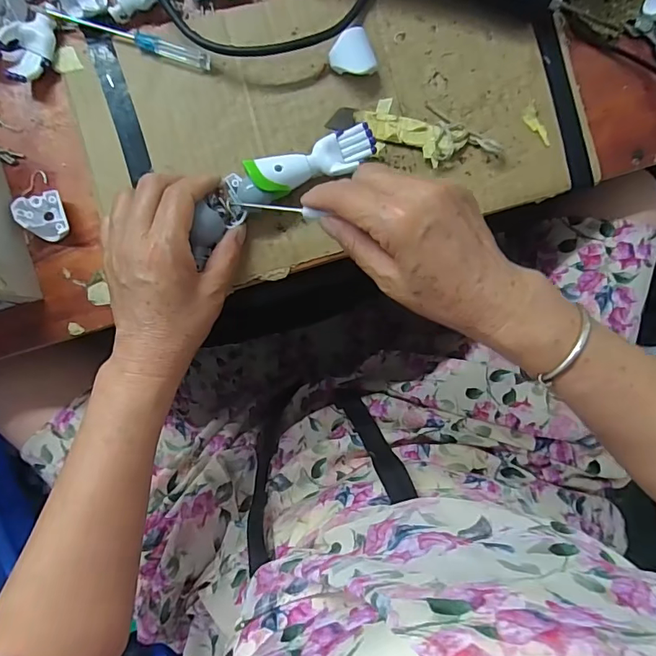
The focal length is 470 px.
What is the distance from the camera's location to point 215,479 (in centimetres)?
41.0

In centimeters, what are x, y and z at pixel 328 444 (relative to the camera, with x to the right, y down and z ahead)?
(0.1, 10.8, 42.9)

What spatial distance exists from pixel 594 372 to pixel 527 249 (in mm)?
226

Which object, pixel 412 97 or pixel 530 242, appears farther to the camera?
pixel 530 242

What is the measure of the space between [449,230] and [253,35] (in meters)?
0.23

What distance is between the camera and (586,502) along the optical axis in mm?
400

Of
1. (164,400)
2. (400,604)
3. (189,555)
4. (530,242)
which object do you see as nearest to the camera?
(400,604)

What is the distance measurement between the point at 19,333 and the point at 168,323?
0.14 m

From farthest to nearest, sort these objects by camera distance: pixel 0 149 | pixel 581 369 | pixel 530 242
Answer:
pixel 530 242
pixel 0 149
pixel 581 369

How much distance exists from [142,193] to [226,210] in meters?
0.06

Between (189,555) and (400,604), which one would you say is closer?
(400,604)

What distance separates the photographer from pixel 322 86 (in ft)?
1.14

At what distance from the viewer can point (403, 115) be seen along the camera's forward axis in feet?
1.14

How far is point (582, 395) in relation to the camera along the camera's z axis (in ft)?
0.86

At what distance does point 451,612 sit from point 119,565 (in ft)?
0.69

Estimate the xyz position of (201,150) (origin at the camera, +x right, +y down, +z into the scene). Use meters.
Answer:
(-0.092, -0.129, 0.339)

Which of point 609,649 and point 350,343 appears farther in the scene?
point 350,343

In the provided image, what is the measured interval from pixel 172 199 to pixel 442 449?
1.006ft

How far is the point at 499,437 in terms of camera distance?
1.392ft

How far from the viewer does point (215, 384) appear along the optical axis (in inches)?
21.87

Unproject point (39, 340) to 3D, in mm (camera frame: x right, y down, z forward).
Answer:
(-214, 9, 346)

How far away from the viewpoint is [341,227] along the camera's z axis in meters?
0.28

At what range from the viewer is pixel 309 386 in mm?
552
